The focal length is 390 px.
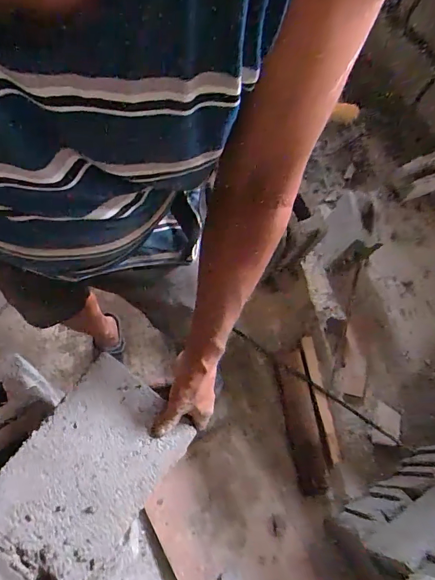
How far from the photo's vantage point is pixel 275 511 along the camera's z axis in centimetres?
111.0

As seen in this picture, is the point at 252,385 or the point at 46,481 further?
the point at 252,385

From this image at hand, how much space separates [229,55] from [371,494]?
50.21 inches

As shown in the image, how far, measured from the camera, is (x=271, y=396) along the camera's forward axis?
125.6cm

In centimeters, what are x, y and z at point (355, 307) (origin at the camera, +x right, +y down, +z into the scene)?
(45.2, 8.1, 139.7)

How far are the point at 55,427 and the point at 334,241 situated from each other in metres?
1.165

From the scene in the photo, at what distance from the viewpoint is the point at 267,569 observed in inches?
40.61

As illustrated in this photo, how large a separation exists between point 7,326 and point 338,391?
3.626 ft

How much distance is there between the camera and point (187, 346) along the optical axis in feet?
1.708

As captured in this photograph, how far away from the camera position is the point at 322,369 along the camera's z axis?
1.309 metres

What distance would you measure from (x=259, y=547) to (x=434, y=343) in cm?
78.1

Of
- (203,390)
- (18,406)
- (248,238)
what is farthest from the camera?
(18,406)

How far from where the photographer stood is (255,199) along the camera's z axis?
1.398ft

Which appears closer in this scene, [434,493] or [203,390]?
[203,390]

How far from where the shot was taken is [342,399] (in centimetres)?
127.1

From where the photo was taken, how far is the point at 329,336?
1354 mm

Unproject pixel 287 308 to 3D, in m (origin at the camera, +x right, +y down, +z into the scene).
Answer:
(0.226, 0.084, 1.370)

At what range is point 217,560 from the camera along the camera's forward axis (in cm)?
100.5

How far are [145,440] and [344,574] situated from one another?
887mm

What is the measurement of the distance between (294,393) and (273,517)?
38.3 cm

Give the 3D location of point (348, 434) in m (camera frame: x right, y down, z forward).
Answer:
(0.400, 0.468, 1.225)

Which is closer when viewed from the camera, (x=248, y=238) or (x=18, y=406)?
(x=248, y=238)

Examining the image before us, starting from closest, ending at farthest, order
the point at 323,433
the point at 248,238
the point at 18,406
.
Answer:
the point at 248,238, the point at 18,406, the point at 323,433
